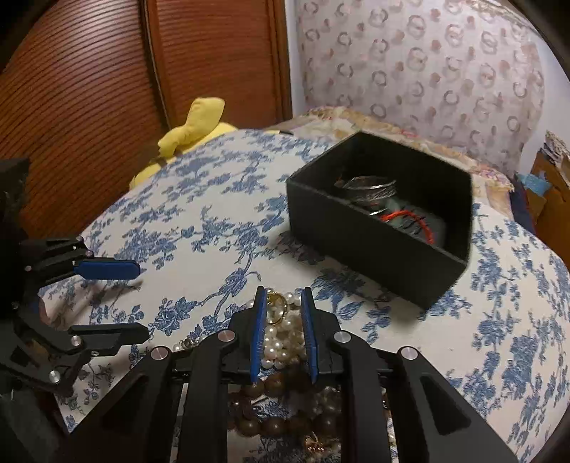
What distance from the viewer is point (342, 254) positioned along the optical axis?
0.513ft

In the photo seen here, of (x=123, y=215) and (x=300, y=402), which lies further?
(x=123, y=215)

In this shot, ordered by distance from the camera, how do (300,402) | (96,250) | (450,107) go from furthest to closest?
(450,107) → (96,250) → (300,402)

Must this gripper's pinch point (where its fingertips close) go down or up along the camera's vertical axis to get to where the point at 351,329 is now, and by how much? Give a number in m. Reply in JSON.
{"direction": "down", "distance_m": 0.022}

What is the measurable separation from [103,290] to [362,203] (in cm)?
26.3

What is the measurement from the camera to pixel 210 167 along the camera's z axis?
29.1cm

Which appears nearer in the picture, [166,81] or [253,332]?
[253,332]

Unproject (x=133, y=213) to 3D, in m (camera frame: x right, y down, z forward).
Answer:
(-0.199, -0.036, 0.240)

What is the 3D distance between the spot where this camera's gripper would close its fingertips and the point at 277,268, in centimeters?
4.1

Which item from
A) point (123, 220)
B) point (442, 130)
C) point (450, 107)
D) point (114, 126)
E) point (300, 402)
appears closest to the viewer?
point (300, 402)

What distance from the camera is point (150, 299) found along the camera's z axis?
154mm

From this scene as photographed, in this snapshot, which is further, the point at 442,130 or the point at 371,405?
the point at 442,130

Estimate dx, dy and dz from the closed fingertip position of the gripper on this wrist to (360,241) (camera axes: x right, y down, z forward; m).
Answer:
(0.048, -0.036, 0.005)

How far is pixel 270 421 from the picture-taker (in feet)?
0.285

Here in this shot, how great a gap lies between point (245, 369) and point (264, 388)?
52 mm

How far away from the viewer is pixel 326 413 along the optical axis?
8.7 centimetres

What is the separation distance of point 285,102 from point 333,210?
1414mm

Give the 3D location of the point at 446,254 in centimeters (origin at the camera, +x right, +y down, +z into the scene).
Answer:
(8.6, 0.8, 9.2)

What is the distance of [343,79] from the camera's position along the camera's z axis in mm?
1565

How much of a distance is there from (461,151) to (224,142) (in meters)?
2.018

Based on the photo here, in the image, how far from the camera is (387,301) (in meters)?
0.139

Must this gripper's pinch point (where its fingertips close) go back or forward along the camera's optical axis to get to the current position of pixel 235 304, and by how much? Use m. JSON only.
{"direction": "forward", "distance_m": 0.020}

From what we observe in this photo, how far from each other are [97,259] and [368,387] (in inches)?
7.64

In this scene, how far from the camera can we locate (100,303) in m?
0.151

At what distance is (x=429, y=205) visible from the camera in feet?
0.625

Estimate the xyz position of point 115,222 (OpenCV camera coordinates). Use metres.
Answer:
(-0.227, -0.024, 0.232)

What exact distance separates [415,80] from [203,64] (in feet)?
5.346
